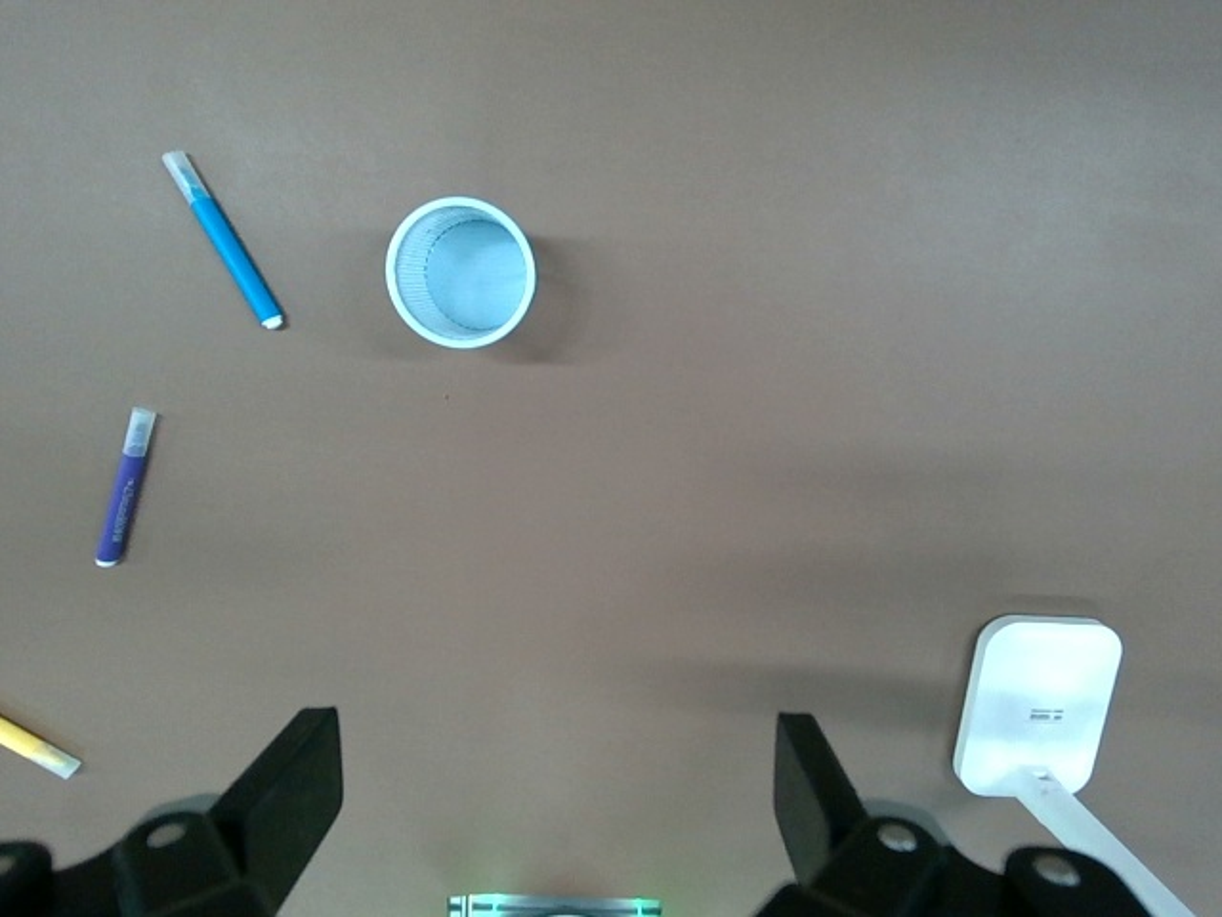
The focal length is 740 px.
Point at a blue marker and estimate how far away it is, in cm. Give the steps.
Pixel: (228, 243)
Endpoints: (171, 151), (278, 328)
Apparent size = √((278 - 171)² + (328 - 151)²) = 207 px
Actual size ≈ 13.9 cm
Depth = focal length · actual size / apparent size = 740 · 13.9 / 207 = 49.7 cm
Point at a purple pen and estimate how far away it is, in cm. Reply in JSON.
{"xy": [125, 488], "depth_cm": 56.5}
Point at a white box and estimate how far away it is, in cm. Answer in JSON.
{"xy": [1039, 705], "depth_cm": 62.3}
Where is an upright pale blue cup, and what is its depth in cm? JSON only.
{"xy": [461, 270], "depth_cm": 53.7}
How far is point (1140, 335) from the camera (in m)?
0.57
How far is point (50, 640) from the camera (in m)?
0.60
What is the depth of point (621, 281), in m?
0.55
